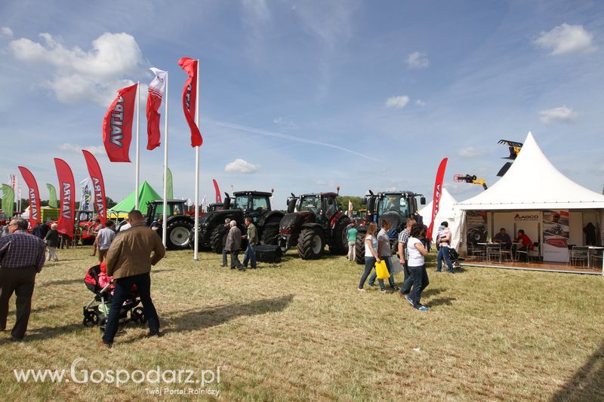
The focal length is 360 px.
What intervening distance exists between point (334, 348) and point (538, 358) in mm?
2103

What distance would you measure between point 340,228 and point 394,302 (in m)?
6.17

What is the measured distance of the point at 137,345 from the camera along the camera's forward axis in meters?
3.95

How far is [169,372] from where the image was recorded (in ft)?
10.8

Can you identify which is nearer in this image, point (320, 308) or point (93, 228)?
point (320, 308)

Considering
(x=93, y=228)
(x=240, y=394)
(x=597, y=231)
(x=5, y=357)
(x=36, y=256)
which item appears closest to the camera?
(x=240, y=394)

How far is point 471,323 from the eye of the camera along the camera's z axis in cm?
493

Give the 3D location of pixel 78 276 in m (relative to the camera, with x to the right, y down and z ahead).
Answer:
(-5.01, 1.70, 8.16)

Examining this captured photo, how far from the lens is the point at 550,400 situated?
287cm

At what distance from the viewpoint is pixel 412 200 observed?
11805 mm

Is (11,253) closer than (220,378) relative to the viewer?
No

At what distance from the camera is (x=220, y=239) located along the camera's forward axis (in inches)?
470

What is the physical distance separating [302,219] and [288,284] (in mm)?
3998

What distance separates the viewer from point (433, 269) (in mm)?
9648

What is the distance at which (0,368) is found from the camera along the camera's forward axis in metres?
3.30

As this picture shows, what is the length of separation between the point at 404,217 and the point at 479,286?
13.8 feet

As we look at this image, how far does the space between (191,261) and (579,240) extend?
38.3 ft

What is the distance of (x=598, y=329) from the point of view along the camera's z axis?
15.5ft

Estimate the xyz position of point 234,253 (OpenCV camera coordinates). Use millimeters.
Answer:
(-1738, 1359, 9344)

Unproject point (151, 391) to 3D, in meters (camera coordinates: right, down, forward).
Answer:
(-1.22, 1.54, 2.94)

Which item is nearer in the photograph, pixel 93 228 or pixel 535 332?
pixel 535 332

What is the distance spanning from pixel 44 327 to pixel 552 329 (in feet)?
21.1

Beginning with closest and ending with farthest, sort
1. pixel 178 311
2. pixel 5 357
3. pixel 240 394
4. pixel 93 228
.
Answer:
pixel 240 394, pixel 5 357, pixel 178 311, pixel 93 228
